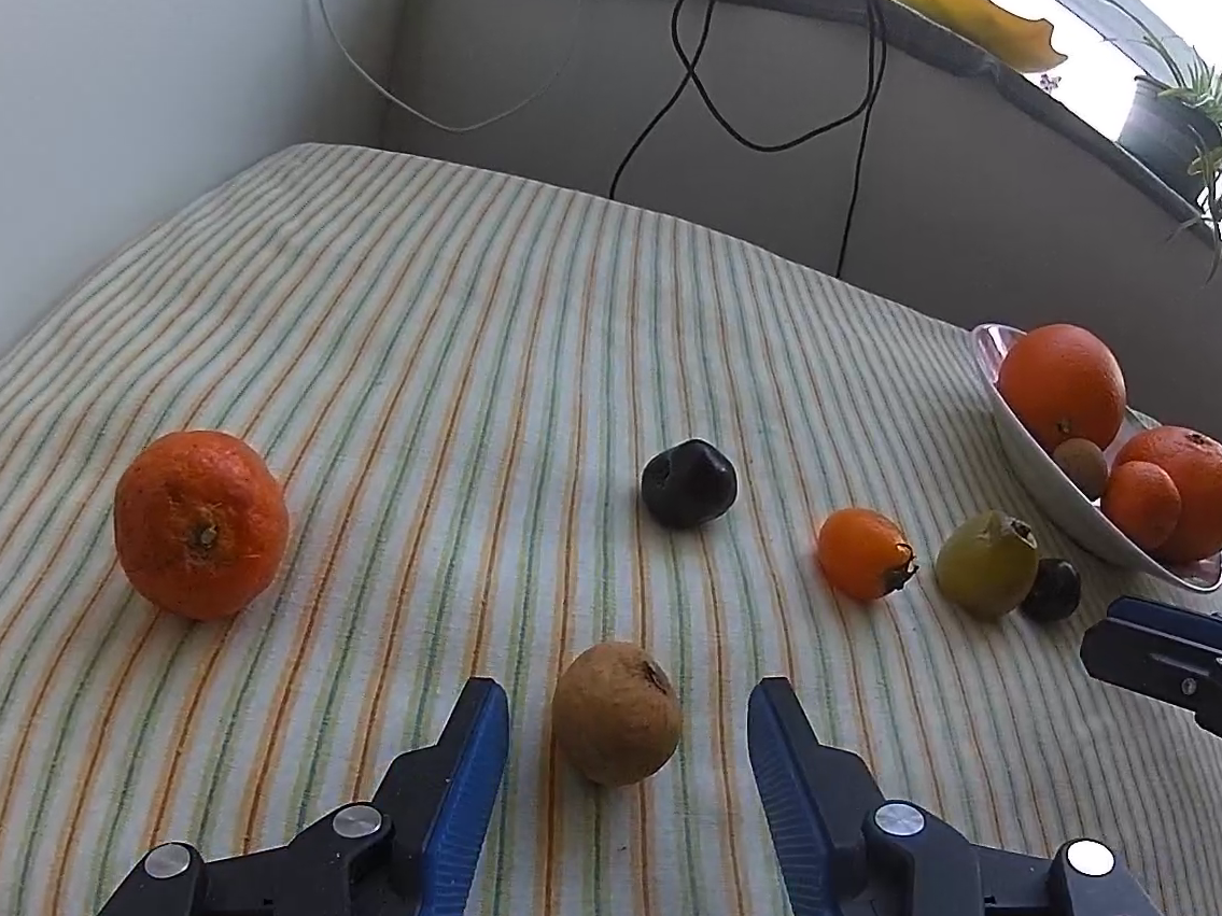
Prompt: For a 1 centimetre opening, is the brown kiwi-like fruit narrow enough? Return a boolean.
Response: false

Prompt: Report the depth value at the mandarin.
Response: Roughly 10.6 centimetres from the viewpoint.

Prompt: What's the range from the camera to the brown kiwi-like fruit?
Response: 11.5 centimetres or so.

